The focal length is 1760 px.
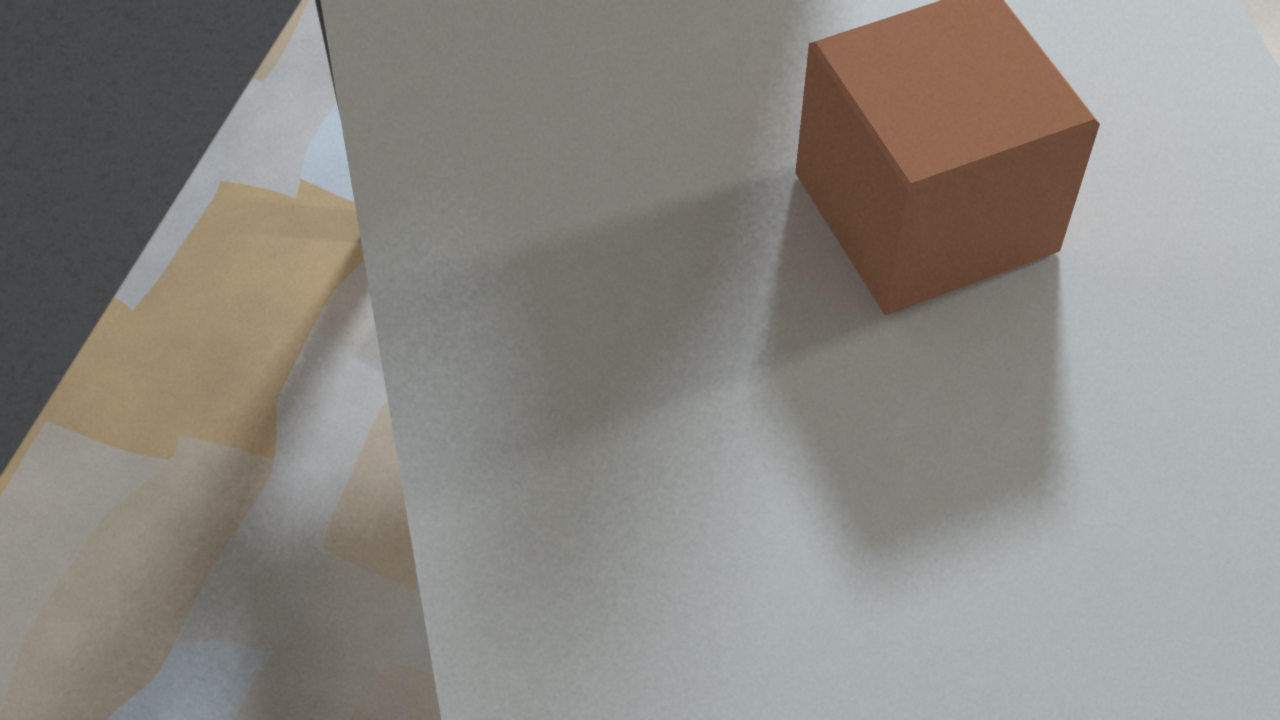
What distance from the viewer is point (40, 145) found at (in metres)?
1.713

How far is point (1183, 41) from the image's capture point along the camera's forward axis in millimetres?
389

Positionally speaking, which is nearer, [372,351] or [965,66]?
[965,66]

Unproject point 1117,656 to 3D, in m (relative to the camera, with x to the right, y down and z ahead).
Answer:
(0.083, 0.052, 0.306)

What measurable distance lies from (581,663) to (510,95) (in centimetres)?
13.4

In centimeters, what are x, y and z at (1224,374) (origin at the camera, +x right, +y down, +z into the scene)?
(11.3, 0.3, 33.9)

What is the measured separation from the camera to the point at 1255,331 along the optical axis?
0.345 metres

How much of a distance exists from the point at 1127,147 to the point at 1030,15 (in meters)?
0.042

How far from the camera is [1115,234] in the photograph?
1.177 ft

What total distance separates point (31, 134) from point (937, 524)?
61.55 inches

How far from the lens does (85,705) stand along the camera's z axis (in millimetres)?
703

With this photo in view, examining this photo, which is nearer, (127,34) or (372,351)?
(372,351)

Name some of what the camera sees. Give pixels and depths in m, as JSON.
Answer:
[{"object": "cube", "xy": [941, 147], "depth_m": 0.319}]

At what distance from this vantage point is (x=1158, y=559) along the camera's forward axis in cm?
31.7

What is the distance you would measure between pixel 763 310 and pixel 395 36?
109 mm

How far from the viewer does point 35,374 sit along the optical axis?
1562 mm

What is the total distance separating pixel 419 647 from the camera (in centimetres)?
71.6

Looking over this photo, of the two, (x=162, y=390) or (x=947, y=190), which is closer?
(x=947, y=190)
